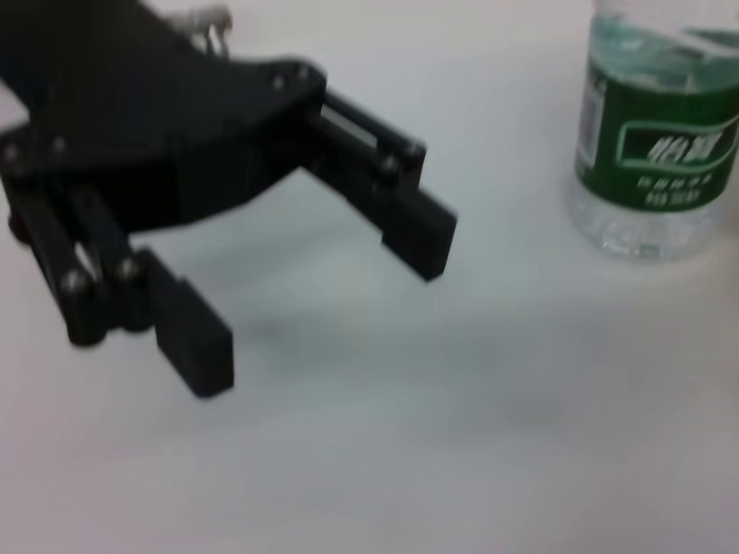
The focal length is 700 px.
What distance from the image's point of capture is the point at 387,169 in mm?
177

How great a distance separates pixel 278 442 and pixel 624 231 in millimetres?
157

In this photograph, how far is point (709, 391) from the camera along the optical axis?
0.801 feet

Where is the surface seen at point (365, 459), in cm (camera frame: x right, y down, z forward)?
(-0.4, 6.2, 23.8)

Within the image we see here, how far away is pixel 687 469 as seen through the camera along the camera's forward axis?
22.5 centimetres

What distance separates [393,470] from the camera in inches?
9.25

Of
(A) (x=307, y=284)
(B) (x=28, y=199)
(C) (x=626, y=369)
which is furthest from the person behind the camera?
(A) (x=307, y=284)

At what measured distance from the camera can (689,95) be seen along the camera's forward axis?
0.230 m

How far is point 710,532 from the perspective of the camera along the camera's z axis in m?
0.210

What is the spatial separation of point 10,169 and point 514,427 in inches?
6.78

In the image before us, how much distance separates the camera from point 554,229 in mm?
310

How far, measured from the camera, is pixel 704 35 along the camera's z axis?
0.715 ft

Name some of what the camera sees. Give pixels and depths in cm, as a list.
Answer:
- bottle (657,139): 24.5 cm

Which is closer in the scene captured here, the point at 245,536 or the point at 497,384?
the point at 245,536

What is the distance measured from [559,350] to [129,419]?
0.530 ft

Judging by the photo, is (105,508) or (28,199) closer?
(28,199)

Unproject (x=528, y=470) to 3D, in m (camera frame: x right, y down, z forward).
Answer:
(0.049, 0.063, 0.230)

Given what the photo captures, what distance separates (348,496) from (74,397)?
0.117 metres
